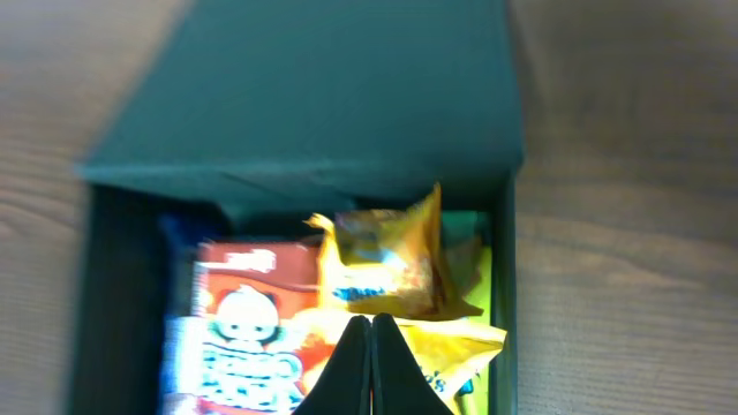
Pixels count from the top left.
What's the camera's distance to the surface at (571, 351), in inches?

7.6 inches.

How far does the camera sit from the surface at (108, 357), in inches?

7.4 inches.

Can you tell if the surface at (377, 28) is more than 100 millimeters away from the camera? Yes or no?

Yes.

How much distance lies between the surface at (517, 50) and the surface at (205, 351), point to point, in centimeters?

23.8 centimeters.

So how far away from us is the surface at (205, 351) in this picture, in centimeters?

18.8 centimeters.

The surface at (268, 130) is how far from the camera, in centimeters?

16.3 centimeters.

